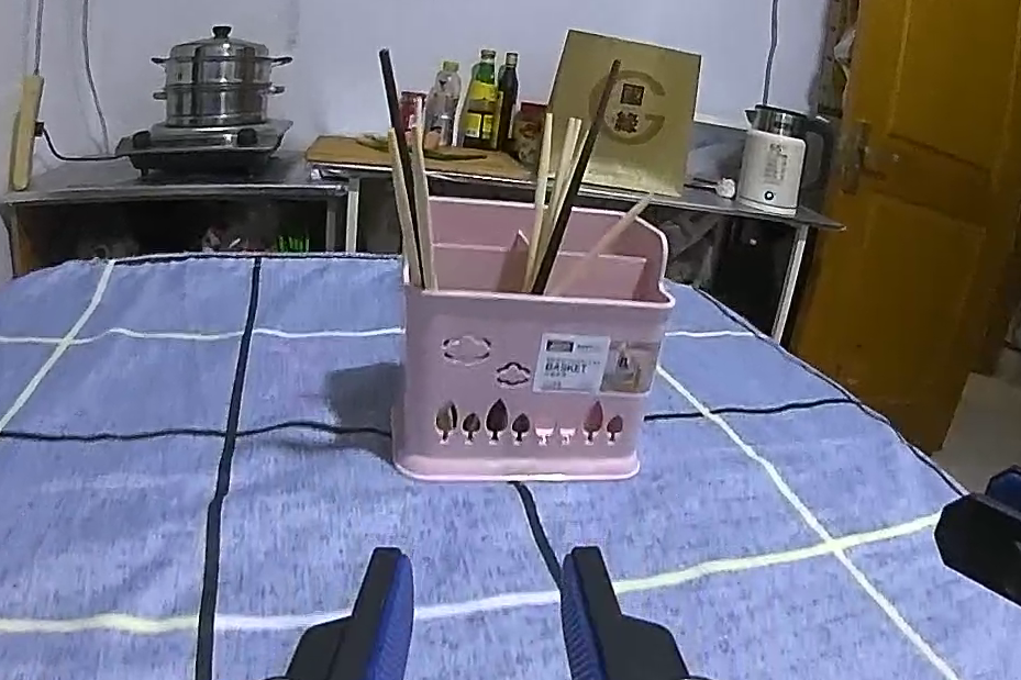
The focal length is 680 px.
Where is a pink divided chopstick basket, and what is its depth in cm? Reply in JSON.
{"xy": [514, 385], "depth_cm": 36.2}
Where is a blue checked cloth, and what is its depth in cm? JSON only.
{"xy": [136, 435], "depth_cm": 36.7}
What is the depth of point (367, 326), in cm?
55.8
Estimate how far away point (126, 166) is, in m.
1.26
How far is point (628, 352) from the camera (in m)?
0.36
